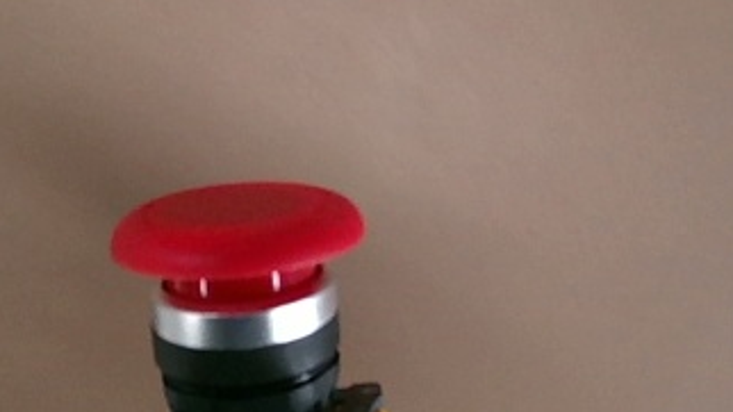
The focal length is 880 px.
what length is the red cap at [237, 233]
(Unit: centimeters) Number only.
3.9

Give me the range from the camera to the red cap at [237, 233]. (Unit: centimeters) Number only.
13.7

